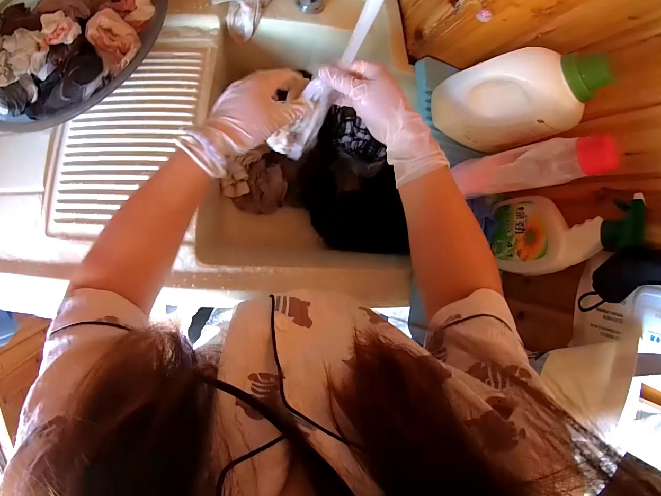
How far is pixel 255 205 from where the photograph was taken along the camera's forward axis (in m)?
0.598

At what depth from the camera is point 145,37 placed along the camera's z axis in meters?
0.298

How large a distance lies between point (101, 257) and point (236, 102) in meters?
0.205

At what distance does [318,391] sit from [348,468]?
0.246ft

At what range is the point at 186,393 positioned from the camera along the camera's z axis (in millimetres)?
161

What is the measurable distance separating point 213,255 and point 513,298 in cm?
56.0

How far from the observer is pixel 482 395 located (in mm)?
203

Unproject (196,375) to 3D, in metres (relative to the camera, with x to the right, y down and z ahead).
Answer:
(-0.081, 0.080, 0.179)

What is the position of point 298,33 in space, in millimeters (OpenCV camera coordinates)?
(-43, -382, 488)

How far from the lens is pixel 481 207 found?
0.496 m

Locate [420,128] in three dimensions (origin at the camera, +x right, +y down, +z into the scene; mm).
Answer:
(97, -122, 314)

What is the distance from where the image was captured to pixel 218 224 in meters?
0.593

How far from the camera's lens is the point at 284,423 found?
0.174m

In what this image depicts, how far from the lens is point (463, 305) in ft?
1.001

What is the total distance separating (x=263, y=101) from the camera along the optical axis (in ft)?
1.034

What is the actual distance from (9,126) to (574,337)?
819 mm
